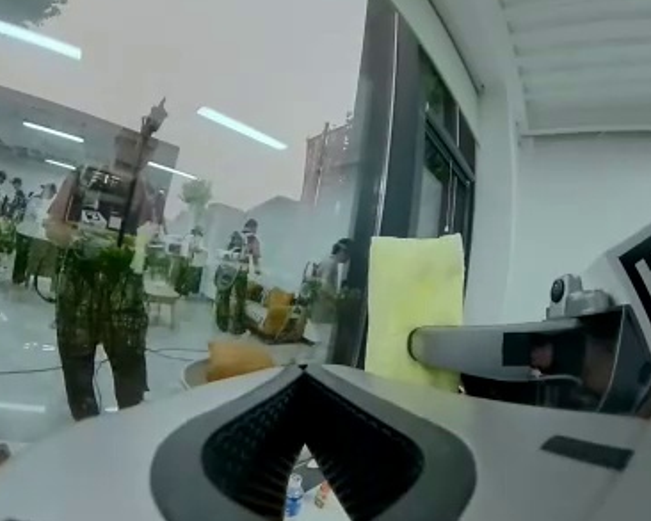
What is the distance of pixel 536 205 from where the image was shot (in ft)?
7.141

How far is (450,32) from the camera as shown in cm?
116.5

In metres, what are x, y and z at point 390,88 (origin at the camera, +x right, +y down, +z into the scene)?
(0.297, -0.741, 1.024)

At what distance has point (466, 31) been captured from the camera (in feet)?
3.733

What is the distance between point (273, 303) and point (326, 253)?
288 millimetres

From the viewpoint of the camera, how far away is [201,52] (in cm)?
61.3

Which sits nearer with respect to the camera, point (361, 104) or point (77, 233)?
point (77, 233)

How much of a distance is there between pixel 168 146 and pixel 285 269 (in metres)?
0.543

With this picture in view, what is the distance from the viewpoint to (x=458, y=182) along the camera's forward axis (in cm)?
151.0

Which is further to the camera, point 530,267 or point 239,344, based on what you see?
point 530,267

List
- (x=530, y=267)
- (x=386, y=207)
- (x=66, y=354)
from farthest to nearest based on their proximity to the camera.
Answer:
(x=530, y=267)
(x=386, y=207)
(x=66, y=354)

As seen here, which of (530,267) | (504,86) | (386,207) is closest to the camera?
(386,207)

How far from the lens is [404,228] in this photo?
3.028ft

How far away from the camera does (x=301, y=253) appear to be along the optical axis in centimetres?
96.5

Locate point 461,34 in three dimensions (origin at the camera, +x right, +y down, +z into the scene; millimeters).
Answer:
(820, -1266, 1167)

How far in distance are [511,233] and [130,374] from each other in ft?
6.415

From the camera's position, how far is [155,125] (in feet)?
1.897

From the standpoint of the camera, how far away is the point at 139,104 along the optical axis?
1.758ft

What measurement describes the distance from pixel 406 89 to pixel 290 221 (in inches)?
29.24

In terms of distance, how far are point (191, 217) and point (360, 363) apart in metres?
0.764

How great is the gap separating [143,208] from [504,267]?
1831mm

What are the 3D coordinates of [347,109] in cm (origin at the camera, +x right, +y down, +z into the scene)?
(10.6, -64.7, 105.1)
